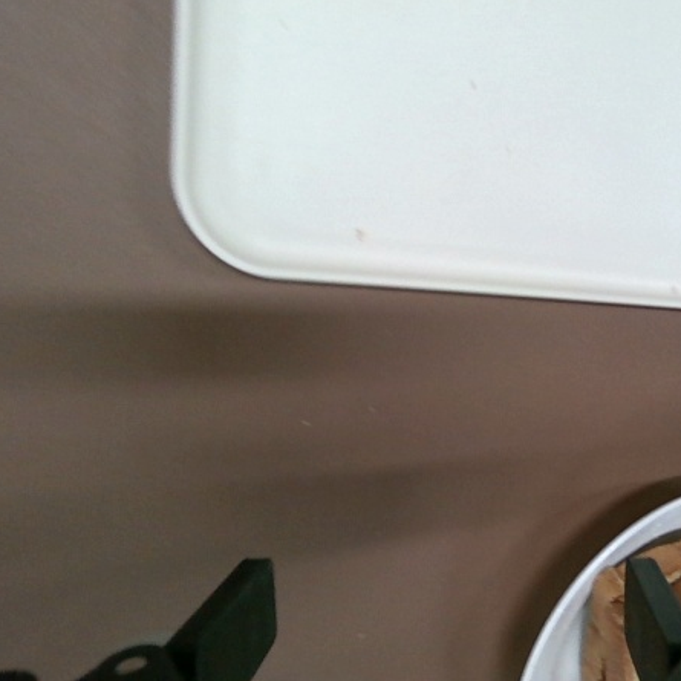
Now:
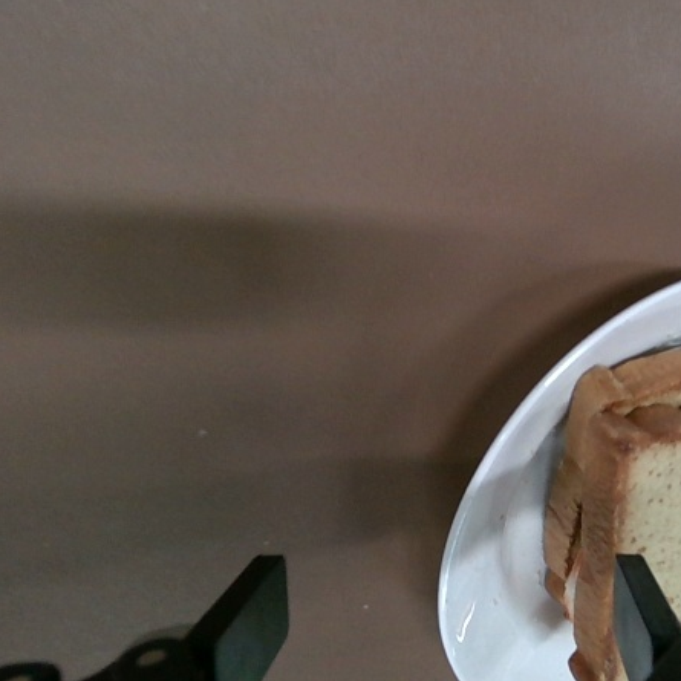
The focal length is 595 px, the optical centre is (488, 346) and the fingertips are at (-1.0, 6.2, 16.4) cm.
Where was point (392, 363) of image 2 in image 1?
[474, 574]
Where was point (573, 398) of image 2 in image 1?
[593, 589]
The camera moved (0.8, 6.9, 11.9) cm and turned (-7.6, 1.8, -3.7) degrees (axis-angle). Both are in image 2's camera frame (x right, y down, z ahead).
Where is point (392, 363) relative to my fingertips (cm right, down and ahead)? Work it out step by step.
In image 1: (474, 574)
Lens distortion: small
Without the rotation = (474, 574) rotated by (7.6, -1.8, 3.7) degrees = (445, 486)
Parallax in y = 486 − 363 = 123 px
Pixels from centre = 486 − 346 = 140 px
Depth = (focal length × move down − pixels from centre × move ahead) / parallax = (595 × 6.9 − 140 × 11.9) / 123 = (4105.5 − 1666) / 123 = 2439.5 / 123 = 19.8 cm
Right of the camera = (x − centre x) × depth / focal length = (392 − 488) × 19.8 / 595 = -3.2 cm
Down from the camera = (y − centre y) × depth / focal length = (363 − 346) × 19.8 / 595 = 0.6 cm
From the fingertips = (right, down, depth) − fingertips = (-3.2, 0.6, 19.8) − (-1.0, 6.2, 16.4) = (-2.2, -5.6, 3.4) cm
Between the fingers? no
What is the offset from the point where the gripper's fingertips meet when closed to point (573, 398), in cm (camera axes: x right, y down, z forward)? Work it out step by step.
In image 1: (593, 589)
Lens distortion: small
Without the rotation = (593, 589) rotated by (7.6, -1.8, 3.7) degrees = (557, 506)
Parallax in y = 506 − 398 = 108 px
Pixels from centre = 506 − 346 = 160 px
Depth = (focal length × move down − pixels from centre × move ahead) / parallax = (595 × 6.9 − 160 × 11.9) / 108 = (4105.5 − 1904) / 108 = 2201.5 / 108 = 20.4 cm
Right of the camera = (x − centre x) × depth / focal length = (573 − 488) × 20.4 / 595 = 2.9 cm
Down from the camera = (y − centre y) × depth / focal length = (398 − 346) × 20.4 / 595 = 1.8 cm
From the fingertips = (right, down, depth) − fingertips = (2.9, 1.8, 20.4) − (-1.0, 6.2, 16.4) = (3.9, -4.4, 4.0) cm
Between the fingers? no
